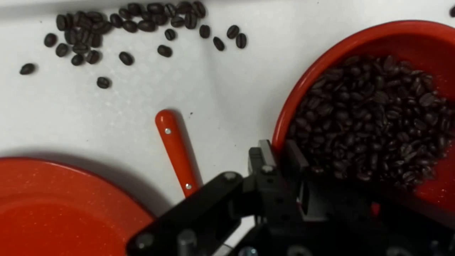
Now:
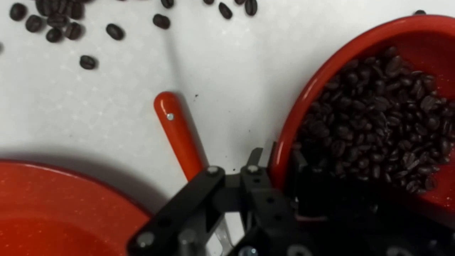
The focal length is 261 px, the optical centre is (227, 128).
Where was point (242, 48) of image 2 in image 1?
[232, 76]
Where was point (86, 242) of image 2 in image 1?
[96, 227]
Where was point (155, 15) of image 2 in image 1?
[160, 45]
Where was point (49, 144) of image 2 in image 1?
[70, 146]
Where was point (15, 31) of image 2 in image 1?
[47, 55]
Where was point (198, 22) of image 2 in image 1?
[196, 52]
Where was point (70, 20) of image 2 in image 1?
[91, 48]
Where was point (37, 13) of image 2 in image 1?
[65, 42]
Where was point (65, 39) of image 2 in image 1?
[86, 63]
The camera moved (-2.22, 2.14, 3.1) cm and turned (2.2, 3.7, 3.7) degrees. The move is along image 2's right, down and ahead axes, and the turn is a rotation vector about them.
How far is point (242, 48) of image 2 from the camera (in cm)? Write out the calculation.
Same point in image 1: (232, 76)
Lens distortion: small
With the camera's turn undone = (232, 76) rotated by (-2.2, -3.7, -3.7) degrees = (212, 87)
Shift in y = 87 − 48 = 39 px
Pixels from centre = 87 − 128 = -41 px
Depth = (focal length × move down − pixels from centre × move ahead) ÷ shift = (261 × 2.14 − (-41) × 3.1) ÷ 39 = (558.54 − (-127.1)) ÷ 39 = 685.64 ÷ 39 = 17.6 cm
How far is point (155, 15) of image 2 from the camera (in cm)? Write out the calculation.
Same point in image 1: (160, 45)
Lens distortion: small
With the camera's turn undone = (160, 45) rotated by (-2.2, -3.7, -3.7) degrees = (138, 59)
Shift in y = 59 − 15 = 44 px
Pixels from centre = 59 − 128 = -69 px
Depth = (focal length × move down − pixels from centre × move ahead) ÷ shift = (261 × 2.14 − (-69) × 3.1) ÷ 44 = (558.54 − (-213.9)) ÷ 44 = 772.44 ÷ 44 = 17.6 cm
